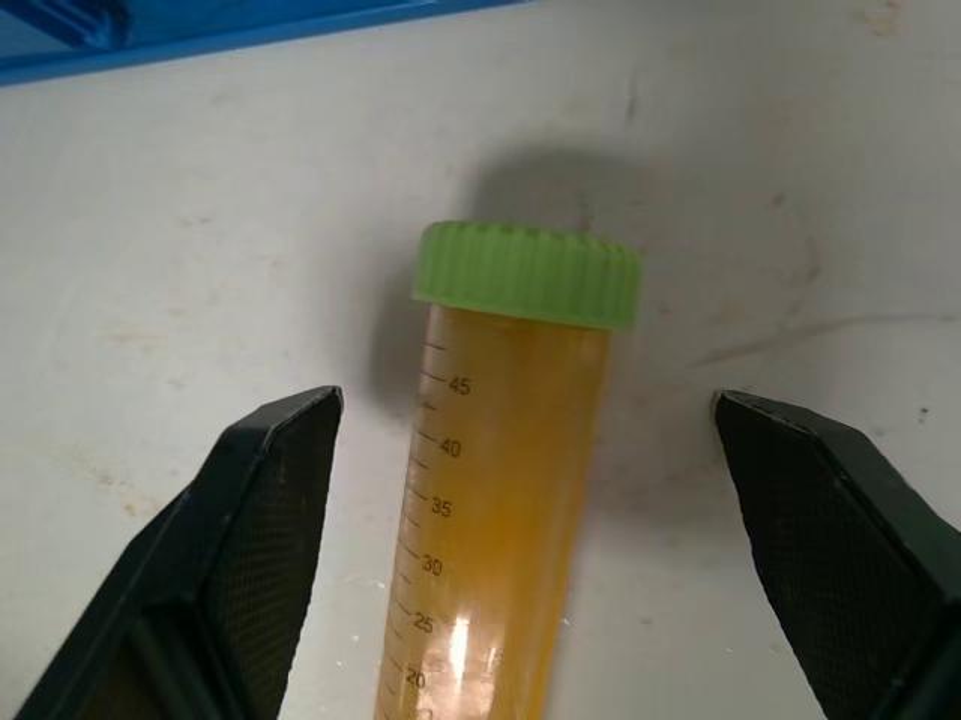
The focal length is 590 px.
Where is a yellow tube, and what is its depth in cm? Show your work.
Location: (503, 497)
Edges: (406, 468), (584, 487)
Span in the image = sqrt((584 - 406)**2 + (487 - 468)**2) = 179 px
Real span ~ 2.8 cm
Depth = focal length * real span / span in the image = 590 * 2.8 / 179 = 9.2 cm
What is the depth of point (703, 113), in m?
0.099
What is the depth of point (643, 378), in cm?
10.1
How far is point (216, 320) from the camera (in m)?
0.118
